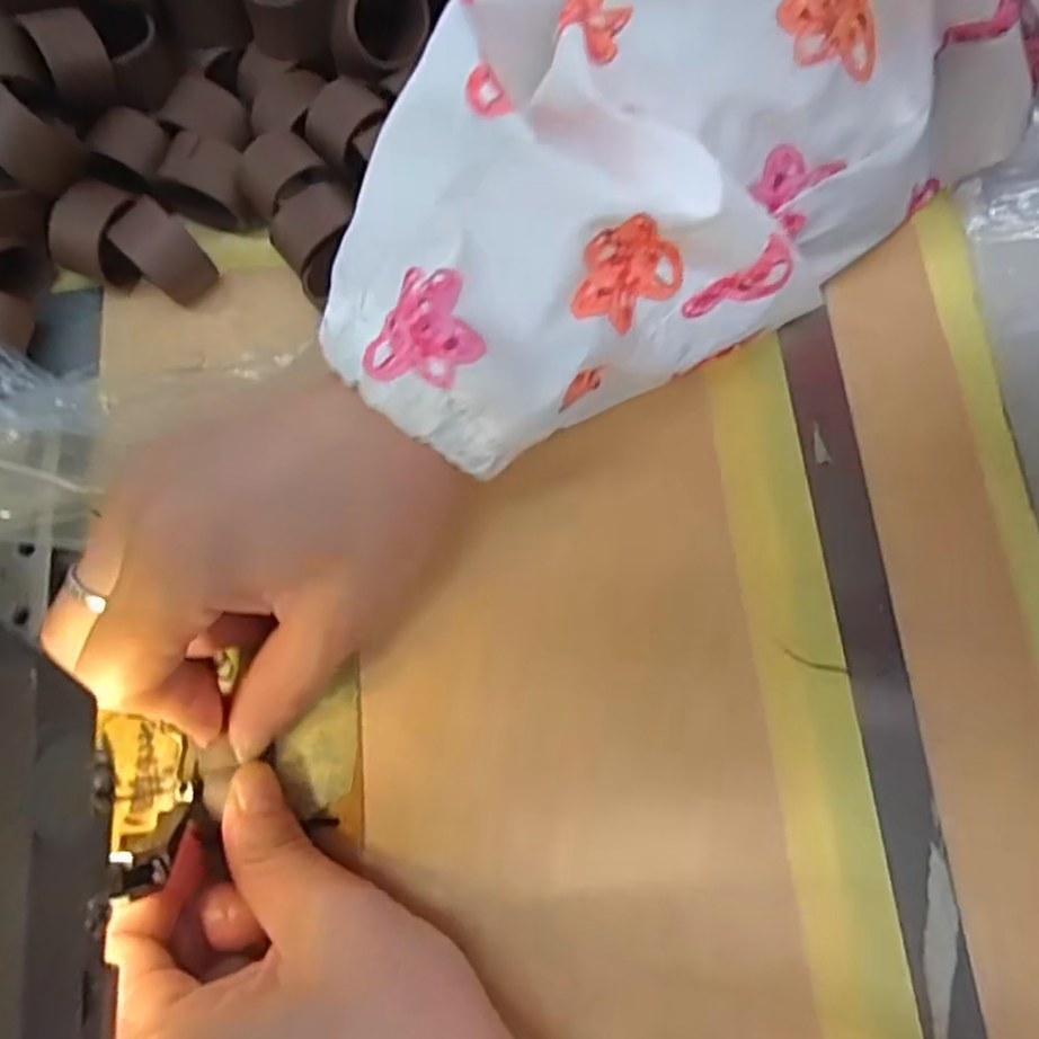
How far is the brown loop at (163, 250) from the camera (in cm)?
23.7
